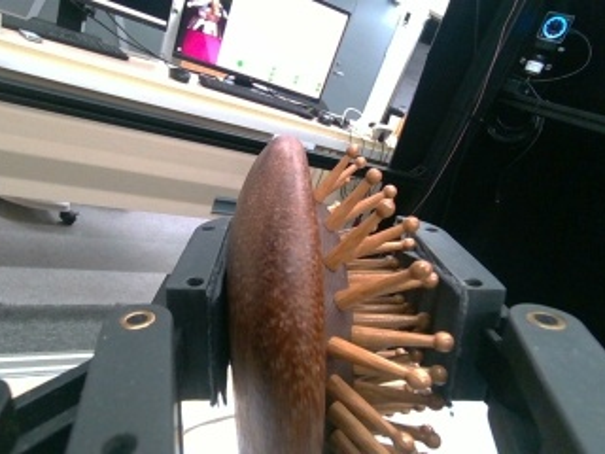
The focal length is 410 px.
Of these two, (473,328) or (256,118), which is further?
(256,118)

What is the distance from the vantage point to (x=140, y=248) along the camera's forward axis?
167.3 centimetres

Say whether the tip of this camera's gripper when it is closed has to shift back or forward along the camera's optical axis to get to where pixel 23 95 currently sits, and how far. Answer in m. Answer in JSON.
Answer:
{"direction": "forward", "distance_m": 0.633}

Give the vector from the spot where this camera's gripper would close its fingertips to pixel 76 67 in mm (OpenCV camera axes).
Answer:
(-574, -412, 882)

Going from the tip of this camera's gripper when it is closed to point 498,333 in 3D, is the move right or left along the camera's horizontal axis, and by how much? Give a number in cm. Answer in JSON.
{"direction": "right", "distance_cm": 3.7}

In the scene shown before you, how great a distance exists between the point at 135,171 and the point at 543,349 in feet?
4.276

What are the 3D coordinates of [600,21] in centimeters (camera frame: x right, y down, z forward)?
(79.5, -55.0, 114.9)

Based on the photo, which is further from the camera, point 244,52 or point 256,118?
point 244,52

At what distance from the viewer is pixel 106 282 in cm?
141.3

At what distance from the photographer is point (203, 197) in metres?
1.384

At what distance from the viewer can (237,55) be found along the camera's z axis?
4.969ft

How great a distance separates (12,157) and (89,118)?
44.4 centimetres

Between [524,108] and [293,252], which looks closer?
[293,252]

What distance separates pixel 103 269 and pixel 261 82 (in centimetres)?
93.3

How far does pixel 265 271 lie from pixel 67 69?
1.136 meters

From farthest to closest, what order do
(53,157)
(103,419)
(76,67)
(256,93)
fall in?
(256,93) → (53,157) → (76,67) → (103,419)

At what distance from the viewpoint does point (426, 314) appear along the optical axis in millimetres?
95

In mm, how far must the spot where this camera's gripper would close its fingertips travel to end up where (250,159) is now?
1302

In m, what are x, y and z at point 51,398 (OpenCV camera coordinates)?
(-0.041, 0.028, 0.065)

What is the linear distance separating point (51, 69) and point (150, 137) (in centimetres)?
31.2

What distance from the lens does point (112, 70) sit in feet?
3.498

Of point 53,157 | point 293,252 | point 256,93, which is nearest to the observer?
point 293,252

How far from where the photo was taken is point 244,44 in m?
1.506

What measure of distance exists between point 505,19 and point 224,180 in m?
0.941

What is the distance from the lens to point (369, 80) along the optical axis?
474.0 cm

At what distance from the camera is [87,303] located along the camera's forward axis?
1289 mm

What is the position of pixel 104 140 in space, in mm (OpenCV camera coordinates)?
(-570, -248, 1143)
